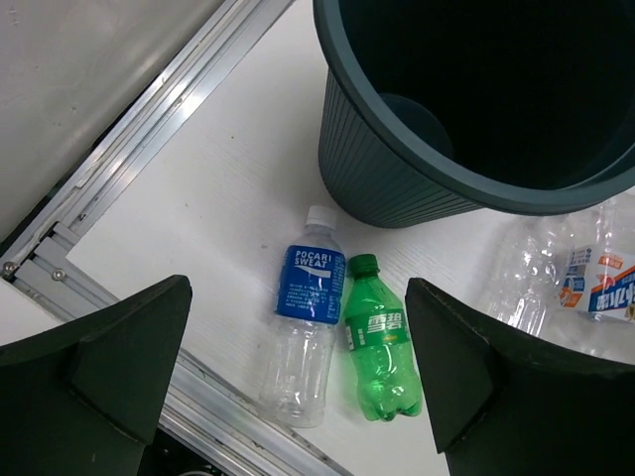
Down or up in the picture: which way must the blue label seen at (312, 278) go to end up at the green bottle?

down

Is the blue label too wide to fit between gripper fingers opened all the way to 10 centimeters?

Nope.

